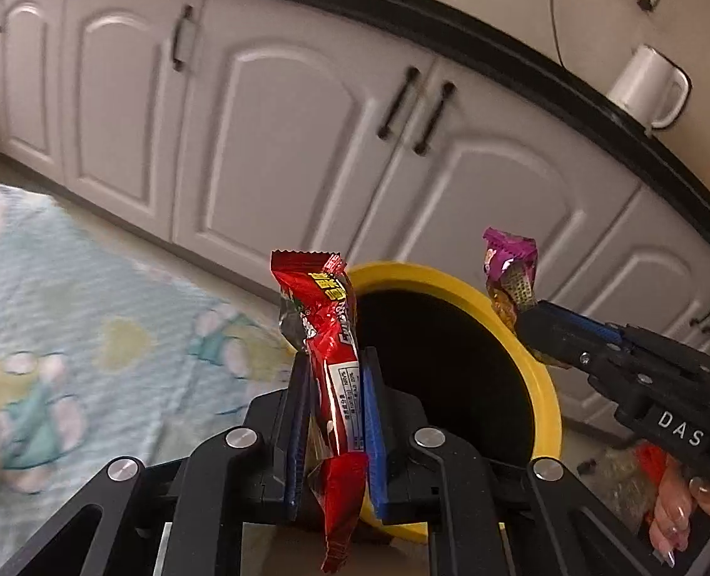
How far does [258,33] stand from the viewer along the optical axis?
0.503m

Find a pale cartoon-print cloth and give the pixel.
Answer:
[37, 277]

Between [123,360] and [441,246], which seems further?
[441,246]

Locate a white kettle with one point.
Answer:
(647, 85)

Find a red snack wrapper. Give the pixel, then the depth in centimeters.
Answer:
[327, 339], 11.4 centimeters

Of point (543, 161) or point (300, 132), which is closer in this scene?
point (543, 161)

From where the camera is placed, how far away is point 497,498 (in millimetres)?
66

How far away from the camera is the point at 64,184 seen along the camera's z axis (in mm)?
823

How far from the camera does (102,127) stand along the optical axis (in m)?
0.677

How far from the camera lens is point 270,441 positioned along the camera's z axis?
0.080 m

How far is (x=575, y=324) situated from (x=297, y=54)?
21.94 inches

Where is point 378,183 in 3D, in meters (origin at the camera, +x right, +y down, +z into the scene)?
(0.040, -0.176, 0.636)

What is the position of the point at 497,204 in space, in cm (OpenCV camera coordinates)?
(23.8, -13.7, 60.2)

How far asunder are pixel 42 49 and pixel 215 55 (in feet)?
1.787

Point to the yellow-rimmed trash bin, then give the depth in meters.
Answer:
(544, 383), 0.358 meters

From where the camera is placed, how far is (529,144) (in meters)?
0.522

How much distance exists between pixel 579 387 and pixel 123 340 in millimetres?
976

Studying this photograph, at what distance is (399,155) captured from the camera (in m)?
0.592

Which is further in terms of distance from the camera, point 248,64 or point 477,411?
point 248,64

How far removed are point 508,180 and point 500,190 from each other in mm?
22

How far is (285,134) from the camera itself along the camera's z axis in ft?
2.011
